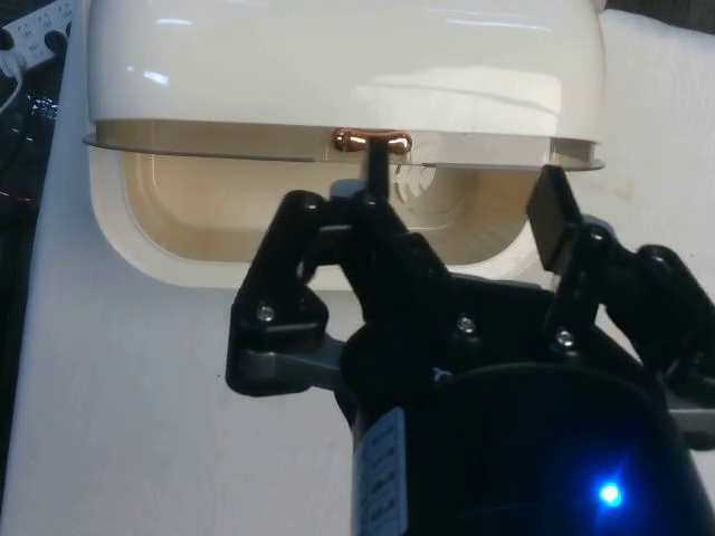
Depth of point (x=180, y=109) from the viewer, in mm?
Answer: 355mm from the camera.
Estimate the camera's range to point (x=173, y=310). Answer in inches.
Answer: Roughly 25.5in from the viewpoint.
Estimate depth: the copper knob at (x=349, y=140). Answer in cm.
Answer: Estimated at 37.6cm.
